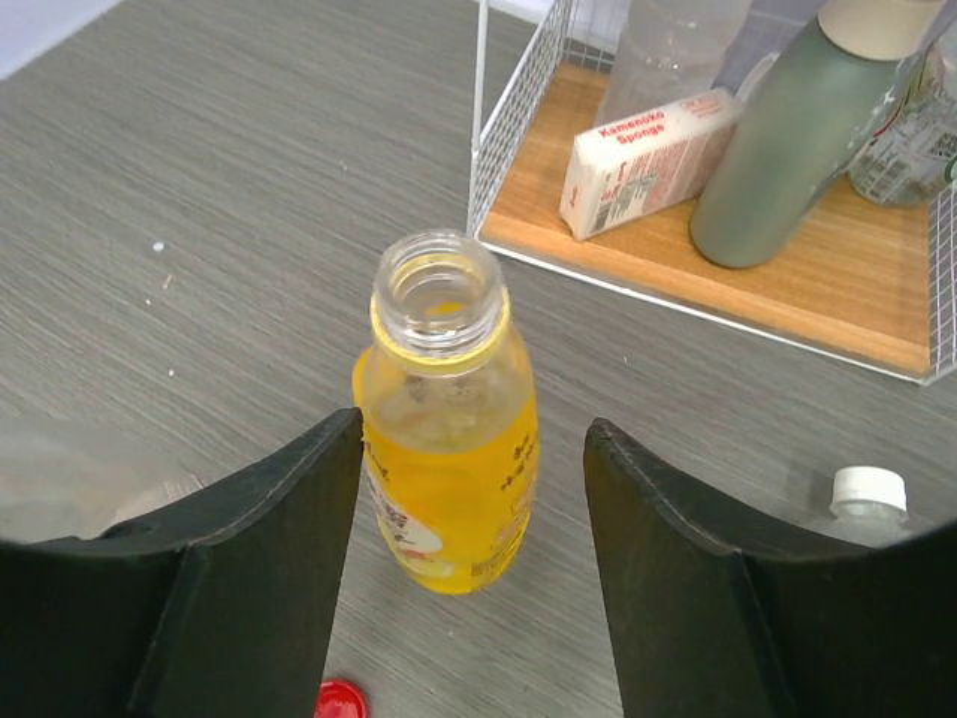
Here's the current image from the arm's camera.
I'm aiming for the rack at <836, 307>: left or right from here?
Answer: right
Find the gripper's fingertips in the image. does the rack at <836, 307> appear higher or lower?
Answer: higher
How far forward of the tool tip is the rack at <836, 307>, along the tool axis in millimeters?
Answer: 181mm
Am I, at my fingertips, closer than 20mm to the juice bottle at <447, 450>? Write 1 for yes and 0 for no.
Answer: 1
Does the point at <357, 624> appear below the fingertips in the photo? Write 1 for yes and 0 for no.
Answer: 1
